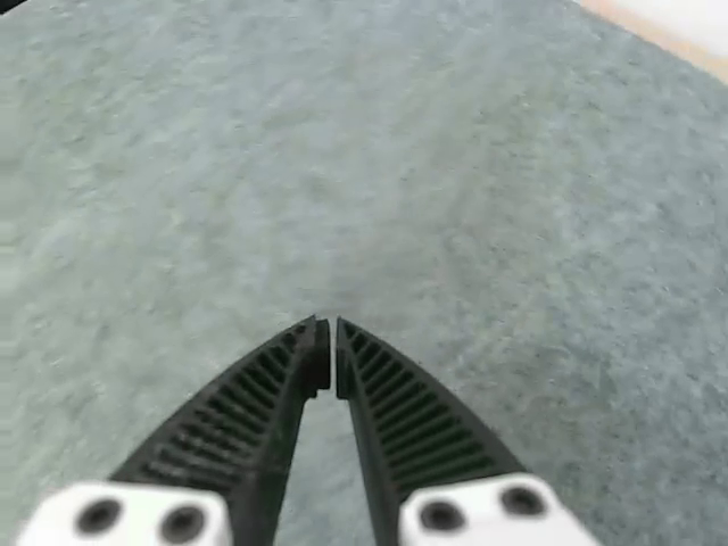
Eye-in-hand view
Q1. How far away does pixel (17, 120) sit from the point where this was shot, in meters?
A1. 0.253 meters.

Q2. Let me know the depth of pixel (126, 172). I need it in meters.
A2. 0.234 meters.

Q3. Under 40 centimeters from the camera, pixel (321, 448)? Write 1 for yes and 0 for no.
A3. 1

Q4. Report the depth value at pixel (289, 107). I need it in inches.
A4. 9.5 inches.

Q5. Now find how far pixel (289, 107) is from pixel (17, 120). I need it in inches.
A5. 5.3 inches.

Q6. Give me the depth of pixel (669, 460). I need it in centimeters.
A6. 16.7 centimeters.

